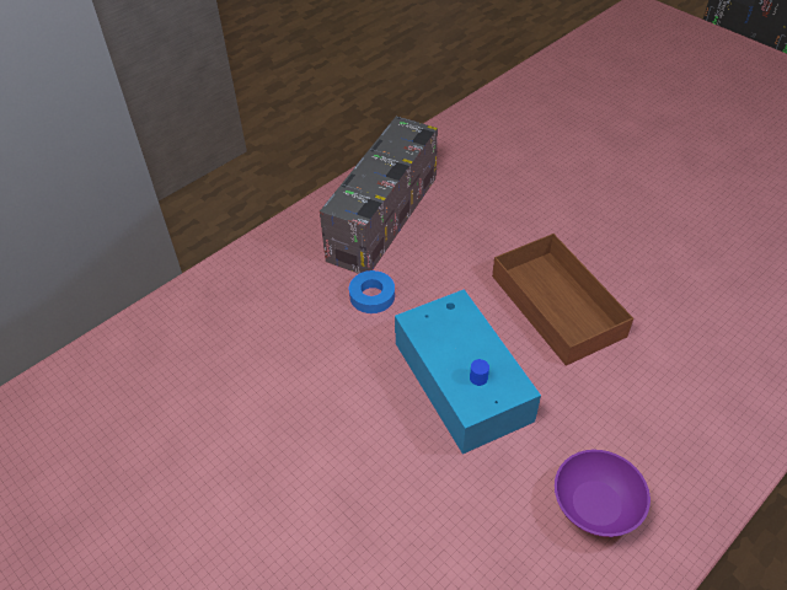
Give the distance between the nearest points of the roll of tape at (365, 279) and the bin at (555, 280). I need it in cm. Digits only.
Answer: 14.7
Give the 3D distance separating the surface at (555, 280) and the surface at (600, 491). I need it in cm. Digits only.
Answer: 33.6
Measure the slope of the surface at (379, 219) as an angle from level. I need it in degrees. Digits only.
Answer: 89
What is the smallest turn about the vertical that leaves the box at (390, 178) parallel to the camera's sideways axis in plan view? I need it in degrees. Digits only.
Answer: 64
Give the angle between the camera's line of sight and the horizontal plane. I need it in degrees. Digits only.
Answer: 49
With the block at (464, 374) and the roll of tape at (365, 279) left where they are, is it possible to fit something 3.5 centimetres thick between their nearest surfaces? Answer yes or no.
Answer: yes
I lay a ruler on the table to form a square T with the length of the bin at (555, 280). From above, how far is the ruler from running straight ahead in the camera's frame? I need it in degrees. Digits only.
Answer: 63
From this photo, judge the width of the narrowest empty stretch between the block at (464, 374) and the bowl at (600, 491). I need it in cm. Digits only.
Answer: 7.3
